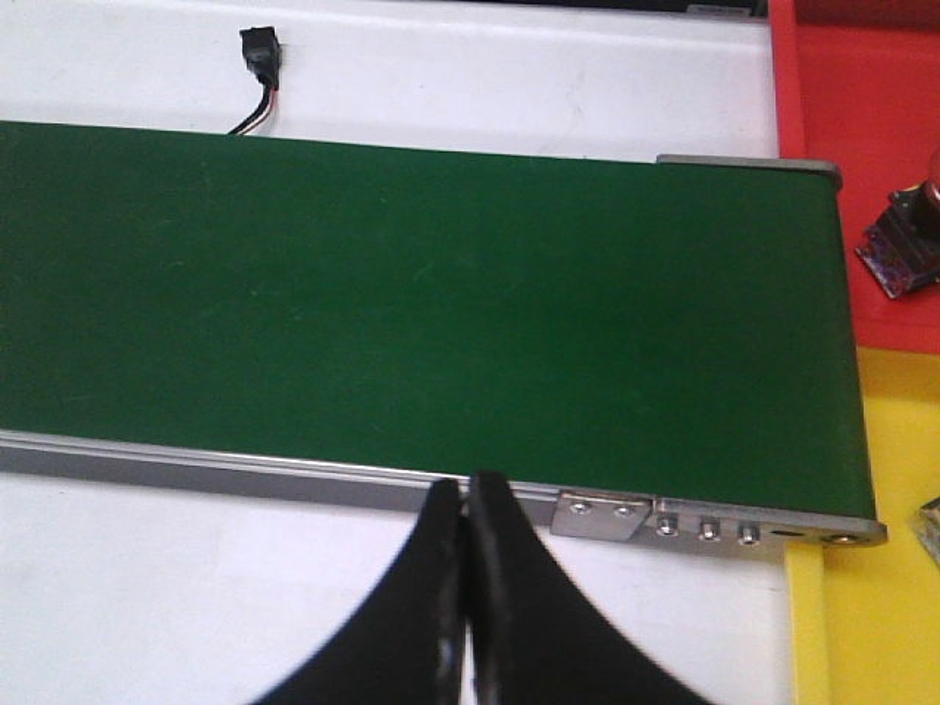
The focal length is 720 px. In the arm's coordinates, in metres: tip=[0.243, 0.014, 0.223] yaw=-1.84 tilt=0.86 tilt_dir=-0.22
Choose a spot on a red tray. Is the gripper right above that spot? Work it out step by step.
Red tray: at (857, 62)
Spot straight below the gripper: (509, 635)
Offset right in the image ≈ 0.216 m
Offset up in the image ≈ 0.314 m
Image right, in the arm's axes = (cos(yaw), sin(yaw)) = (cos(-1.84), sin(-1.84)) = (-0.266, -0.964)
Image up, in the arm's axes = (-sin(yaw), cos(yaw)) = (0.964, -0.266)
Move = offset right * image right + offset up * image up = 0.216 * (-0.266, -0.964) + 0.314 * (0.964, -0.266) = (0.245, -0.292) m
Goal = tip + move = (0.243, 0.014) + (0.245, -0.292) = (0.488, -0.278) m
Length of the move = sqrt(0.245^2 + (-0.292)^2) = 0.381 m
Lined up (within 0.02 m)? 0.381 >= 0.02, so no
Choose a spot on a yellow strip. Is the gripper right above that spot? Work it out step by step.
Yellow strip: at (804, 558)
Spot straight below the gripper: (509, 635)
Offset right in the image ≈ 0.115 m
Offset up in the image ≈ 0.030 m
Image right, in the arm's axes = (cos(yaw), sin(yaw)) = (cos(-1.84), sin(-1.84)) = (-0.266, -0.964)
Image up, in the arm's axes = (-sin(yaw), cos(yaw)) = (0.964, -0.266)
Move = offset right * image right + offset up * image up = 0.115 * (-0.266, -0.964) + 0.030 * (0.964, -0.266) = (-0.002, -0.119) m
Goal = tip + move = (0.243, 0.014) + (-0.002, -0.119) = (0.241, -0.105) m
Length of the move = sqrt((-0.002)^2 + (-0.119)^2) = 0.119 m
Lined up (within 0.02 m)? 0.119 >= 0.02, so no
